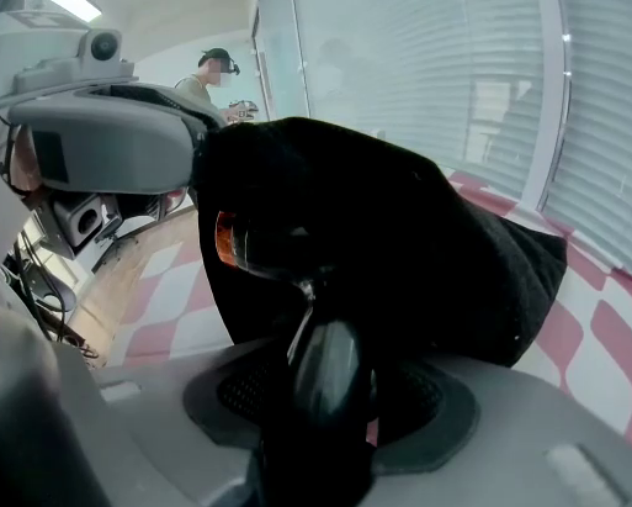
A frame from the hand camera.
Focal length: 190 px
The range offset of the spot at pixel column 452, row 164 beyond the spot at pixel column 465, row 130 is 64 millimetres.
Taking the spot at pixel column 458, row 131 as the reference, the spot at pixel column 399, row 142 is farther away by 171 millimetres.
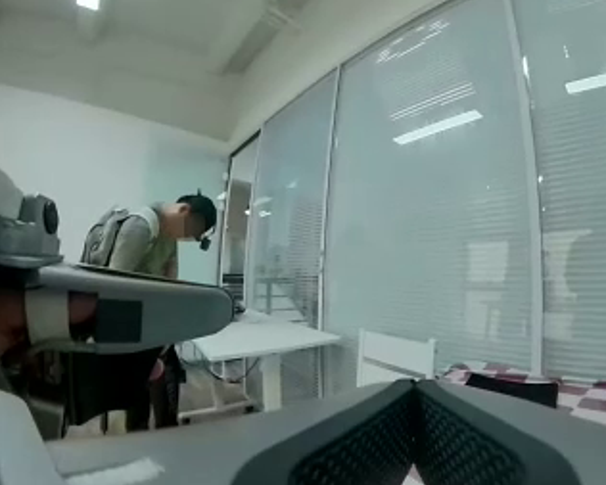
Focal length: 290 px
The range offset of the spot at pixel column 526, row 125 beyond the spot at pixel column 156, row 282 is 553 millimetres.
Taking the spot at pixel column 420, row 207 as the reference, the spot at pixel column 321, row 100 is farther away by 788 millimetres.
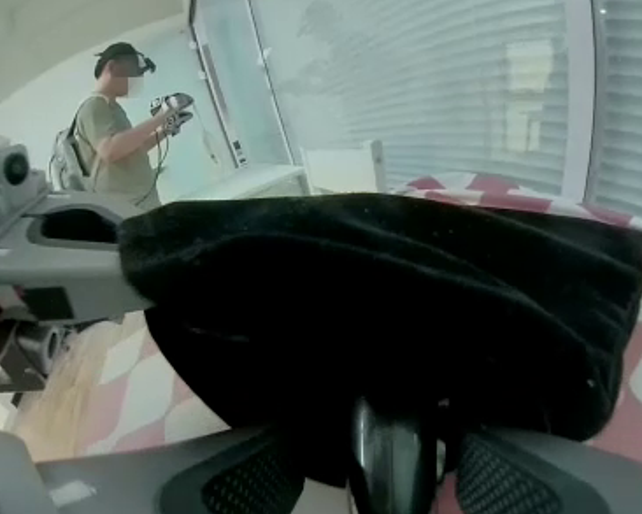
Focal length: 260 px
The range offset of the spot at pixel column 369, row 174 beyond the spot at pixel column 506, row 144 is 146 millimetres.
Taking the spot at pixel column 569, row 199 as the reference, the spot at pixel column 400, row 88 is farther away by 238 millimetres.
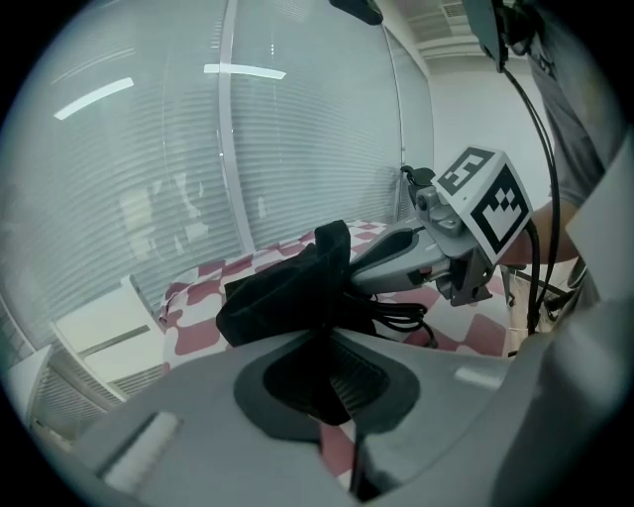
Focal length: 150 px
The range offset of the spot at pixel column 290, row 235 beyond the spot at pixel column 206, row 255 is 169 millimetres.
Taking the spot at pixel column 256, row 162 as the reference, the spot at pixel column 272, row 231 is farther away by 108 millimetres.
